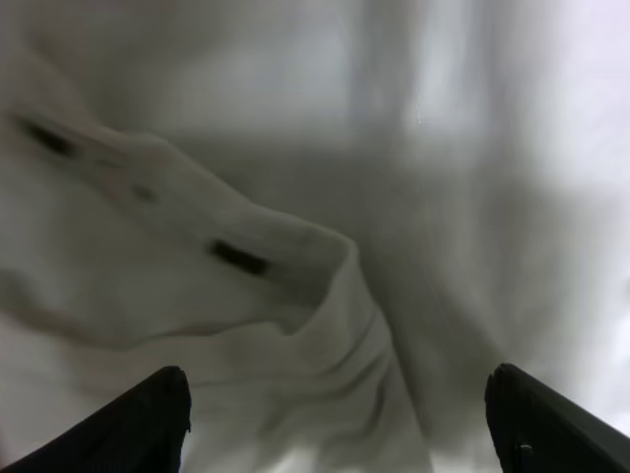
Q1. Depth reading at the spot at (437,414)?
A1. 11.0 cm

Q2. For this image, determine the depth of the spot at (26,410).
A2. 13.0 cm

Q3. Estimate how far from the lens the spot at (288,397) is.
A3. 11.6 cm

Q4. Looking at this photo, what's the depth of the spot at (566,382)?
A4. 10.3 cm

